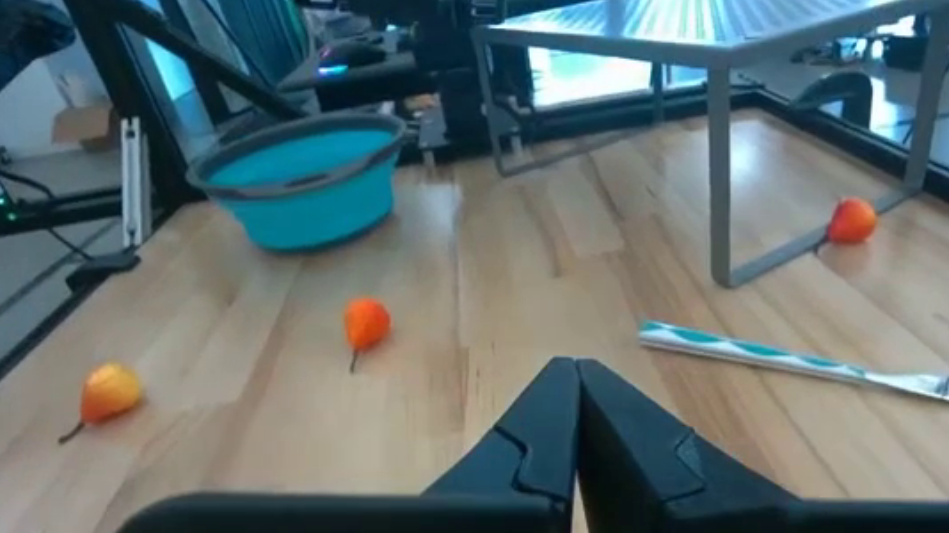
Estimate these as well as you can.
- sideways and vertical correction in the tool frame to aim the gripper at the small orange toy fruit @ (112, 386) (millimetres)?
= left 264 / down 127
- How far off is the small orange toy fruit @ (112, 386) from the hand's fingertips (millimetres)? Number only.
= 359
